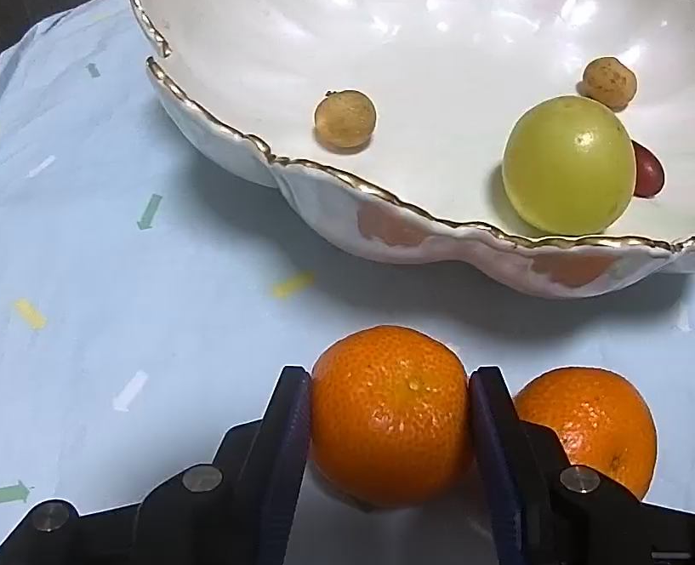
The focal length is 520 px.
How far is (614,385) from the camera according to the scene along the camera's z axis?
0.382 feet

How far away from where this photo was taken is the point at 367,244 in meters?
0.127

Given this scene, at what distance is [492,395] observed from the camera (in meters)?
0.103

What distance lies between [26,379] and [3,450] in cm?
2.5

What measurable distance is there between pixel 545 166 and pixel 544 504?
11.3 cm

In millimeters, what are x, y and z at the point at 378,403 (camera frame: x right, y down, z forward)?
(6, 26, 109)

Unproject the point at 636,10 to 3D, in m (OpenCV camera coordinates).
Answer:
(0.163, -0.154, 0.235)

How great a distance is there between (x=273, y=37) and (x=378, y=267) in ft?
0.428

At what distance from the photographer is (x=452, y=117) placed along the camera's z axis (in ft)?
0.712

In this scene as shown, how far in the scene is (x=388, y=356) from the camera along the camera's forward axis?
0.116m

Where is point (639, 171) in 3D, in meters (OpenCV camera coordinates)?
(0.116, -0.044, 0.183)

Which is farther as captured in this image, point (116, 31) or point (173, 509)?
point (116, 31)

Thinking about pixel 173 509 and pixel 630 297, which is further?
pixel 630 297

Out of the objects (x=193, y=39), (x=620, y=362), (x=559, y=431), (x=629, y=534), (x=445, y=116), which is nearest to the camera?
(x=629, y=534)

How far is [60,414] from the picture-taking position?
0.138 meters

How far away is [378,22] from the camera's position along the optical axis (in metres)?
0.258

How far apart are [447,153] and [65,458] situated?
0.176 m

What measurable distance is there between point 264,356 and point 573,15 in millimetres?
258

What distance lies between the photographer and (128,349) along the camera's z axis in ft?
0.502

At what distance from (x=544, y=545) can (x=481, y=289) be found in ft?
0.375

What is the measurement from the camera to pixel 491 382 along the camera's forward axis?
10.9cm

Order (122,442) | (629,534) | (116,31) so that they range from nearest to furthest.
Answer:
(629,534) < (122,442) < (116,31)

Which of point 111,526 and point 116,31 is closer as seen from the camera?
point 111,526
